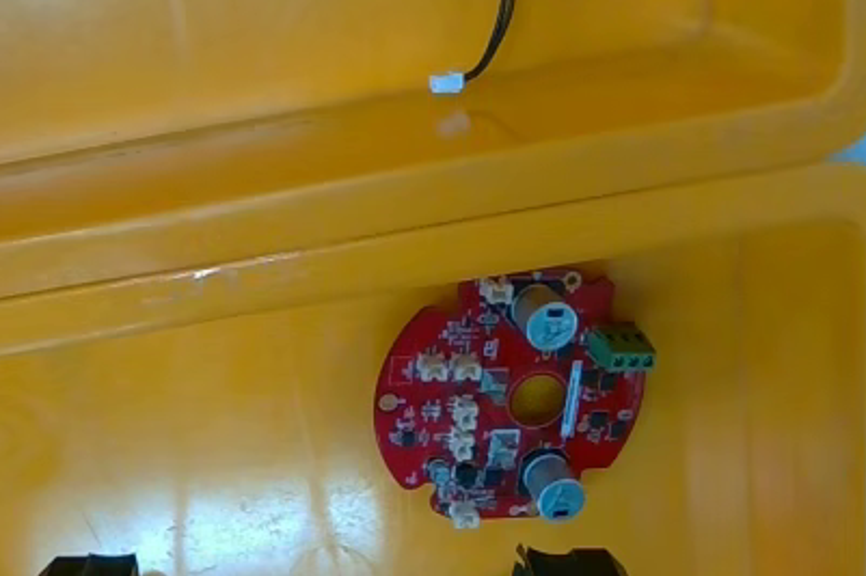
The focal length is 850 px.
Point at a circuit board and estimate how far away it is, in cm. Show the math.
Position in the image: (450, 404)
Edge pixels: (374, 419), (642, 375)
Span in the image = sqrt((642 - 374)^2 + (419 - 375)^2) = 272 px
Actual span ≈ 9.0 cm
Distance = focal length * actual span / span in the image = 850 * 9.0 / 272 = 28.1 cm
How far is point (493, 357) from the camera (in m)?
0.27
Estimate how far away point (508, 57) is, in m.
0.25
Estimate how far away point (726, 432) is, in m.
0.29
